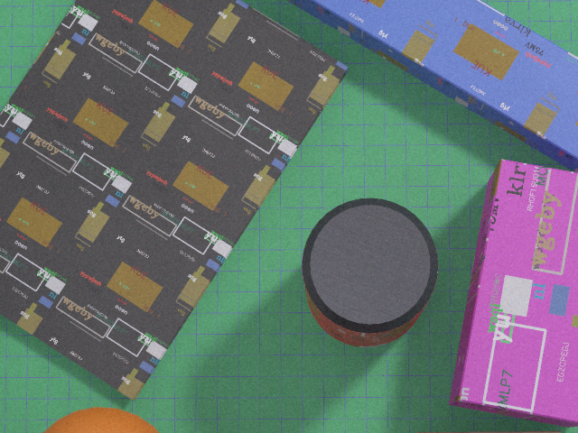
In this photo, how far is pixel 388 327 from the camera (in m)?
0.86

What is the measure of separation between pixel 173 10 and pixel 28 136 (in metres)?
0.11

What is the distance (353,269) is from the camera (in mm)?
860

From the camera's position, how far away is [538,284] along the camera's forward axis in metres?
0.90

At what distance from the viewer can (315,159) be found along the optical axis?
0.99 metres

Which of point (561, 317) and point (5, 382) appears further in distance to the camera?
point (5, 382)

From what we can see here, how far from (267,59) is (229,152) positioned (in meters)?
0.06

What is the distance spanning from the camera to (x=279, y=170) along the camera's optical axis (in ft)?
3.22

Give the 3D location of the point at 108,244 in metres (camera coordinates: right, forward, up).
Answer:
(-0.099, 0.978, -0.015)

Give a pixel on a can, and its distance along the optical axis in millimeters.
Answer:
(368, 271), 860 millimeters

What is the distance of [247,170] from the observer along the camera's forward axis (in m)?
0.98

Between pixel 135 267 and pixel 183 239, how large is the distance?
0.03 metres

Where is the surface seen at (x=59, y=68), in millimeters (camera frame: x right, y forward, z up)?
(-128, 992, 83)

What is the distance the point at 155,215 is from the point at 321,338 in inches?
4.46

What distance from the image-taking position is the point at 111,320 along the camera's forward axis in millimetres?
973

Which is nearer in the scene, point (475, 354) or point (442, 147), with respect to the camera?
point (475, 354)

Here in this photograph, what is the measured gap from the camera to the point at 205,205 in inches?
38.57
